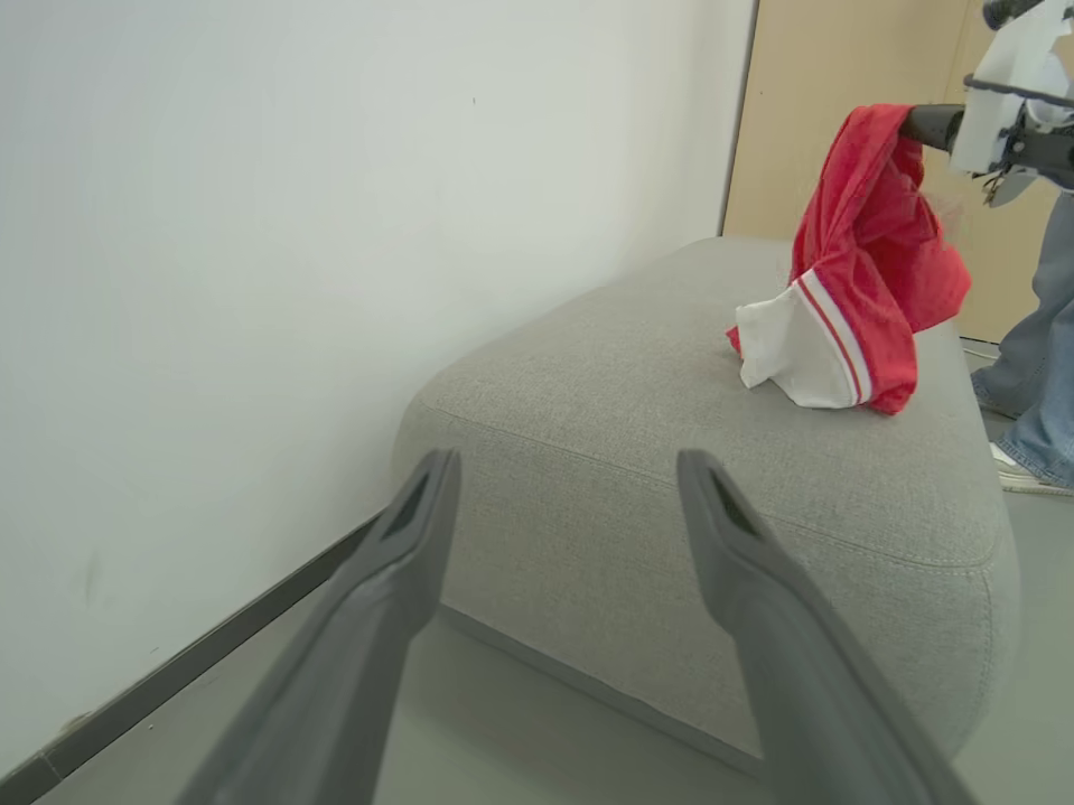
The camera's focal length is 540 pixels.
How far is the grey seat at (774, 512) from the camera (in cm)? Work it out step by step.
Physical span ~ 53.9 cm
Endpoints: (466, 358), (1016, 633)
Span in pixels = sqrt((1016 - 466)**2 + (633 - 358)**2) = 615 px
Distance from the camera = focal length * physical span / span in pixels = 540 * 53.9 / 615 = 47.3 cm
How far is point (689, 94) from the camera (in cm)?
144.2
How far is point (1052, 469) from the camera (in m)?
0.974
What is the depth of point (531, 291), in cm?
104.3
